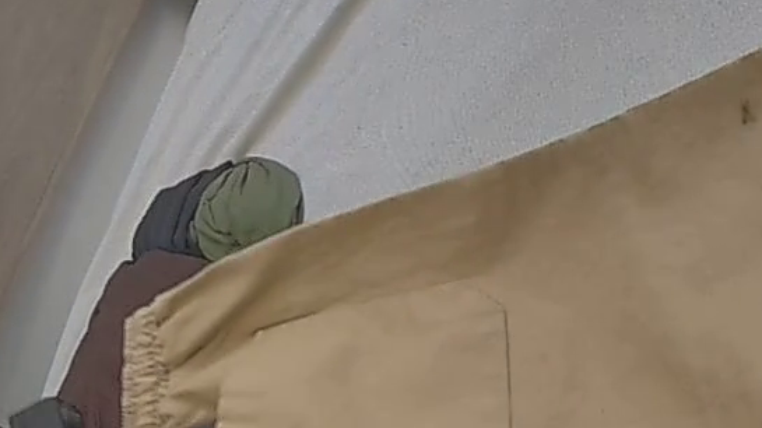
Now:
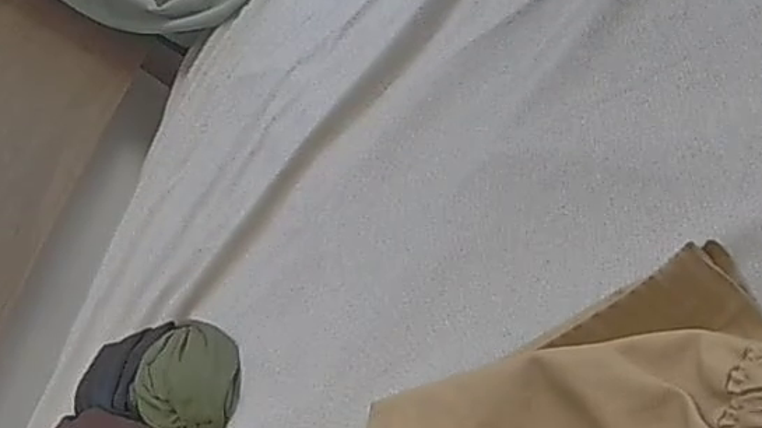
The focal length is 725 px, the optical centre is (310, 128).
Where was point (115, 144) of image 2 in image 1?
[158, 7]
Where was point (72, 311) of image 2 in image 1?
[124, 166]
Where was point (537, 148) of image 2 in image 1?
out of view
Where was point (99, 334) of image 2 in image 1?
[156, 182]
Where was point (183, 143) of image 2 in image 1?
[229, 0]
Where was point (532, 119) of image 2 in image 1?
out of view
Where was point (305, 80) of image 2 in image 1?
out of view
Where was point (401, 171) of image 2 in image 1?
out of view
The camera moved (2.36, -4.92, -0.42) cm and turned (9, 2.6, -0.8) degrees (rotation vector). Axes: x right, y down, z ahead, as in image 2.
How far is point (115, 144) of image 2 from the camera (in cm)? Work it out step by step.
In image 1: (158, 7)
Lens distortion: small
Corrected for the turn = (158, 7) rotated by (-9, -2.6, 0.8) degrees = (127, 119)
Shift in y = 119 − 144 = -25 px
Pixels from centre = 119 − 128 = -9 px
Depth = (focal length × move down − pixels from centre × move ahead) / shift = (725 × (-4.92) − (-9) × (-0.42)) / (-25) = (-3567 − 3.78) / (-25) = -3570.78 / (-25) = 142.8 cm
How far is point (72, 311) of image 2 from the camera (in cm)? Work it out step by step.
In image 1: (124, 166)
Lens distortion: too large to triangulate
Estimated depth ≈ 119.1 cm
